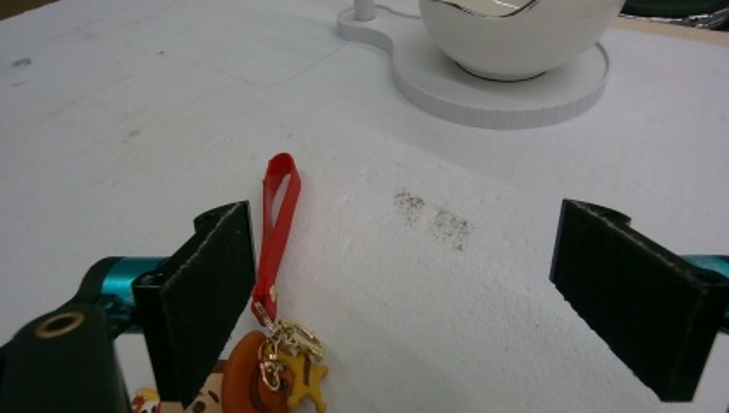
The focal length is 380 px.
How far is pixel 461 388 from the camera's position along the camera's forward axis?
0.485 feet

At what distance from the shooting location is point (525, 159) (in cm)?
23.5

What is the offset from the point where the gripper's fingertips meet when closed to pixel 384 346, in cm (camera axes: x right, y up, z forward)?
(0.0, -5.4, 4.9)

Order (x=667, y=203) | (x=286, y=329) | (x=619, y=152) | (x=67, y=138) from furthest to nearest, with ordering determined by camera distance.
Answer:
1. (x=67, y=138)
2. (x=619, y=152)
3. (x=667, y=203)
4. (x=286, y=329)

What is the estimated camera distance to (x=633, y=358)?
74 mm

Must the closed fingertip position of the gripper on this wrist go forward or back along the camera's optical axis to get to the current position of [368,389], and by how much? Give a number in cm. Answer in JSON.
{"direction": "forward", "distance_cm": 3.8}

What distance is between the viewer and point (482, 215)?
207mm

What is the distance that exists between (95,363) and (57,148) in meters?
0.313

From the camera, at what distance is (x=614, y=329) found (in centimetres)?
7.9

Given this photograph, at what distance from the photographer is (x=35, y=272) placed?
204 mm

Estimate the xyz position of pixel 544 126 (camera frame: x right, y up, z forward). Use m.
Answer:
(0.123, 0.054, 0.255)

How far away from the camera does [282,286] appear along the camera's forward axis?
18.7cm

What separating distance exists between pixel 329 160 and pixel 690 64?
0.294 meters

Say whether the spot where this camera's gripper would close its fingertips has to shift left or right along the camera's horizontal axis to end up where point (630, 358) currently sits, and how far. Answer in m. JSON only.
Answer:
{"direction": "right", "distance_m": 0.045}

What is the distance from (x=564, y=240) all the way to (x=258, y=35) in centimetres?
38.8

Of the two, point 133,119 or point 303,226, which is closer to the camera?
point 303,226

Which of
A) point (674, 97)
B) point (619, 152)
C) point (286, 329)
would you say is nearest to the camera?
point (286, 329)

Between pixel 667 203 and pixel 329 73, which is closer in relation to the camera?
pixel 667 203

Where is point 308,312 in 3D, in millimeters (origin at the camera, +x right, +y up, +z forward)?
(-26, -50, 176)

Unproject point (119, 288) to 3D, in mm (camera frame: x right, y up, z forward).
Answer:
(-45, -15, 68)

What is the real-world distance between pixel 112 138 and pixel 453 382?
0.957ft

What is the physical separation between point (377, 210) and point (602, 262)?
0.142 metres

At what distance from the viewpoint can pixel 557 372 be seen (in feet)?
0.486

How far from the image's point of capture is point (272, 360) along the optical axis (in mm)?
135

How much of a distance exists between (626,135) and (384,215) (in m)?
0.171

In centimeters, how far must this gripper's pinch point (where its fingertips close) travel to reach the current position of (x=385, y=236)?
9.1
